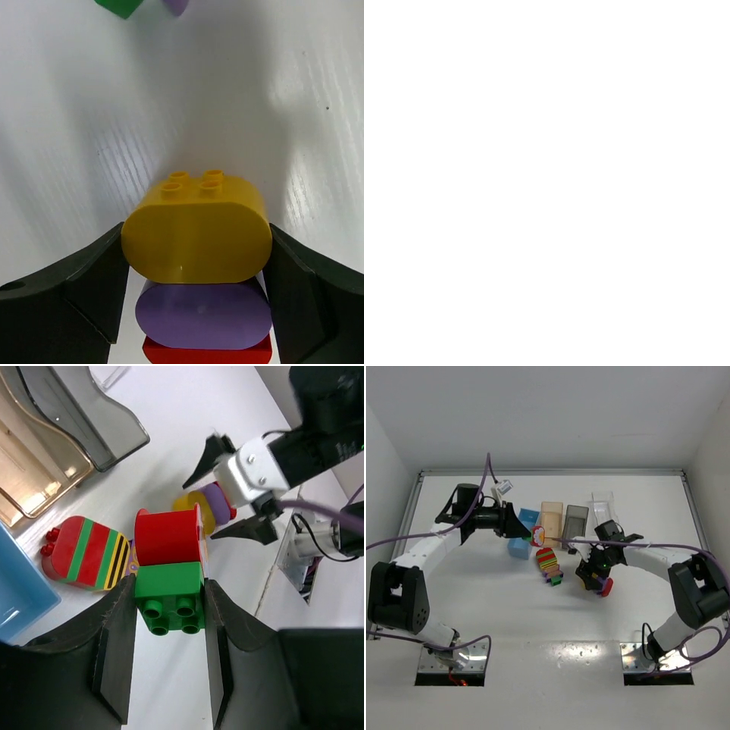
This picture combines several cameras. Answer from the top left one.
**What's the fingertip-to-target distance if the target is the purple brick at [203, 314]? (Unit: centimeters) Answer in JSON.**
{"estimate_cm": 4.0}

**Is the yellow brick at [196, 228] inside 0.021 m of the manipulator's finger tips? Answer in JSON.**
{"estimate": false}

